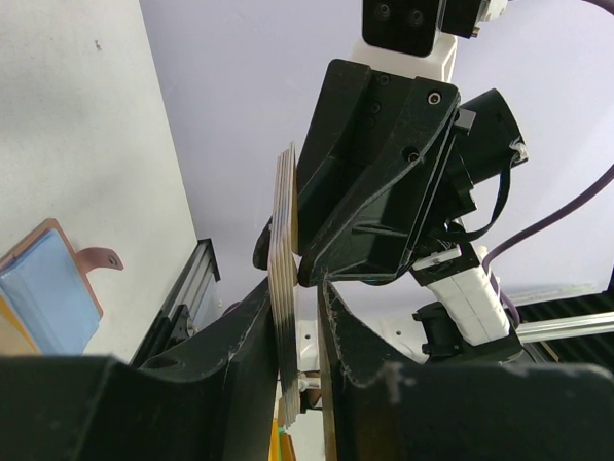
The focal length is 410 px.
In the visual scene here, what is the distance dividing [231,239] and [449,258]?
52.4cm

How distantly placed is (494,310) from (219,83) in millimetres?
541

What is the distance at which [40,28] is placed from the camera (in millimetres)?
351

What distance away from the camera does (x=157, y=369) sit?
66 mm

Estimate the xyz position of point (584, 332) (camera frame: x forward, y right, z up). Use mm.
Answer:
(859, 606, -223)

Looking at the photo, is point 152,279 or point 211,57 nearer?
point 152,279

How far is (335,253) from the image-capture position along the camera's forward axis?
0.170 m

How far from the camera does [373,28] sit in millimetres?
216

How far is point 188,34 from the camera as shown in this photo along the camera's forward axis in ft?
2.123

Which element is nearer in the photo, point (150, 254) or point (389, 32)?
point (389, 32)

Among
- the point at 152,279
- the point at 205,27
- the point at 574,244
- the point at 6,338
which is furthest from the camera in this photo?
the point at 574,244

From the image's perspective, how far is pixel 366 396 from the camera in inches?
1.51

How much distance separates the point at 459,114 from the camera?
0.698 ft

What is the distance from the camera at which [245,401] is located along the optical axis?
75mm

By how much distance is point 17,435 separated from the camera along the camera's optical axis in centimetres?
3.0

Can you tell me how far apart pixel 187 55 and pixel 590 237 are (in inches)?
36.37

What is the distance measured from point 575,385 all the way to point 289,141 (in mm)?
724

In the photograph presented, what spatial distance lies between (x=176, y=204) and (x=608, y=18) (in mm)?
804

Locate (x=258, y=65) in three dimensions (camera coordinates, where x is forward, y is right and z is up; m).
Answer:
(0.675, -0.080, 0.273)

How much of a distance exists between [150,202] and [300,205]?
0.422 m

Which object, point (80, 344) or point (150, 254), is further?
point (150, 254)

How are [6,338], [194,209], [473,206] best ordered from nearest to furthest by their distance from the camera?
[6,338]
[473,206]
[194,209]

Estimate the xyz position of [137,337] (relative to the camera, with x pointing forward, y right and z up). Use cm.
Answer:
(45.1, -19.0, -11.9)
